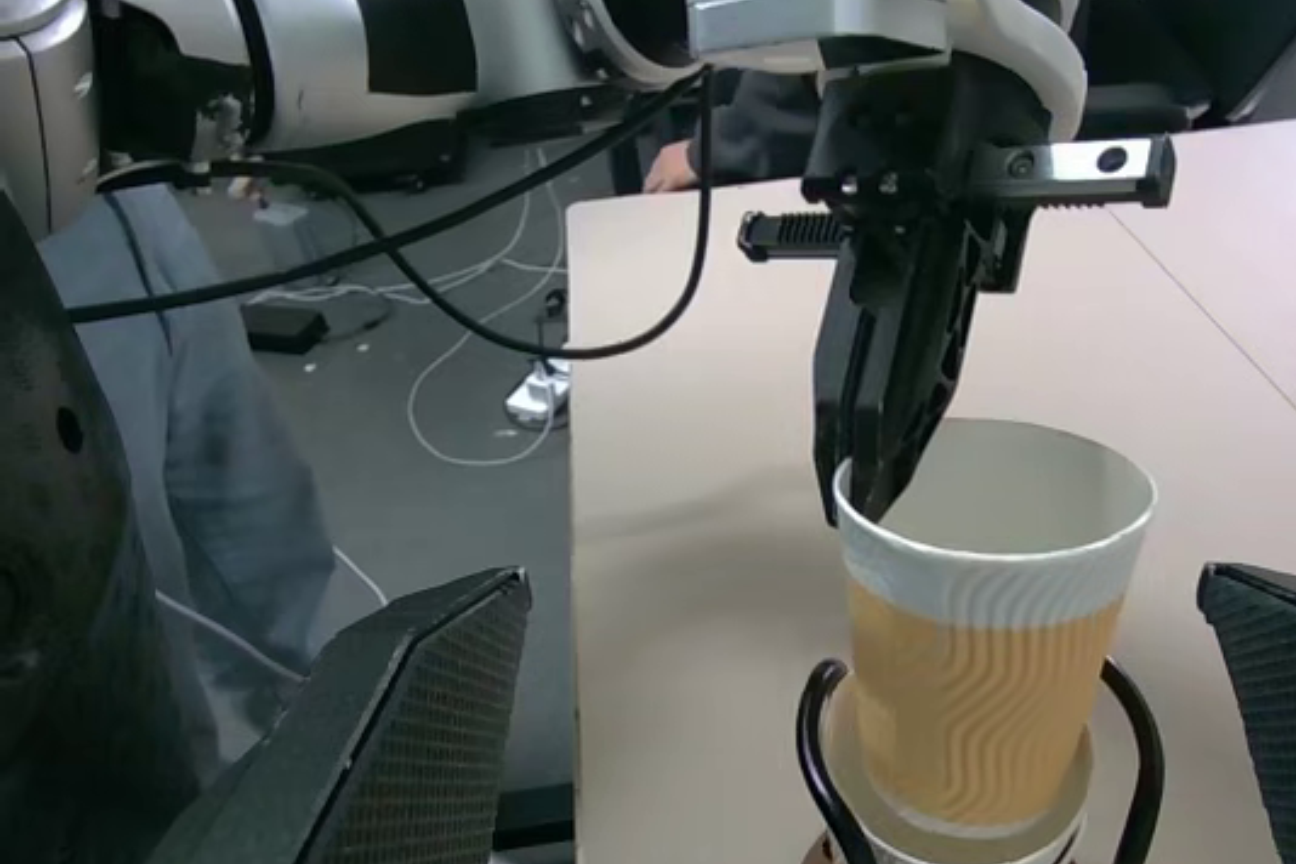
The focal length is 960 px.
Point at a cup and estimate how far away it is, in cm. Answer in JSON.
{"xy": [988, 581], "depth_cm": 18.0}
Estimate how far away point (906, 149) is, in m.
0.228
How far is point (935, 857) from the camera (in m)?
0.228
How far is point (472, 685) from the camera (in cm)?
8.5
